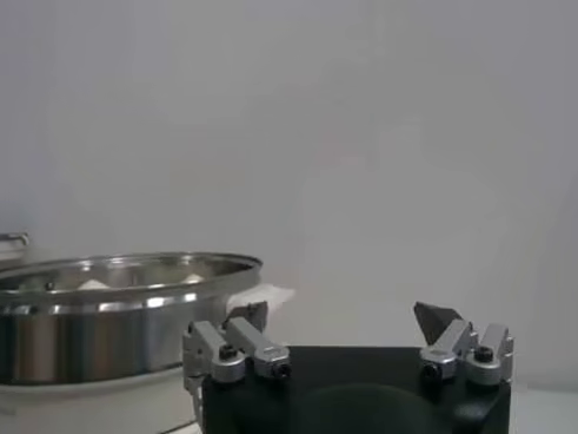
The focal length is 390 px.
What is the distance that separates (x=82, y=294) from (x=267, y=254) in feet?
1.386

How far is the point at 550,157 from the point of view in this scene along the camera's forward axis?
52.4cm

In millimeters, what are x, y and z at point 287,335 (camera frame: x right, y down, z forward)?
(-1, 212, 700)

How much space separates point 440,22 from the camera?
583 mm

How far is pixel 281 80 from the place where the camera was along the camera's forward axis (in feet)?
2.302

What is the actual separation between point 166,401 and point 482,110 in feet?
1.819

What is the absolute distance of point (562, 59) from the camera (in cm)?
51.7

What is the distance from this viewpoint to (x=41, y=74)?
0.939 m

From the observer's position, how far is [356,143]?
64.9 cm

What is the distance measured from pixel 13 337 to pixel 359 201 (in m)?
0.482

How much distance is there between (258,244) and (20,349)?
441mm

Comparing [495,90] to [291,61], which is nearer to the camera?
[495,90]

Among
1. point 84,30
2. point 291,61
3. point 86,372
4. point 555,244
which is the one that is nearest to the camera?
point 86,372

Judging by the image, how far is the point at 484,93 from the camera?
1.849 feet

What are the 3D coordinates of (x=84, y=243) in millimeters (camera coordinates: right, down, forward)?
(-446, 58, 896)

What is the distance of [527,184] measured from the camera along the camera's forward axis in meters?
0.539

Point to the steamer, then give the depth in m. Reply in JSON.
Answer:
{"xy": [85, 319], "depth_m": 0.308}

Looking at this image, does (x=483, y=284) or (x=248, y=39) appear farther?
(x=248, y=39)
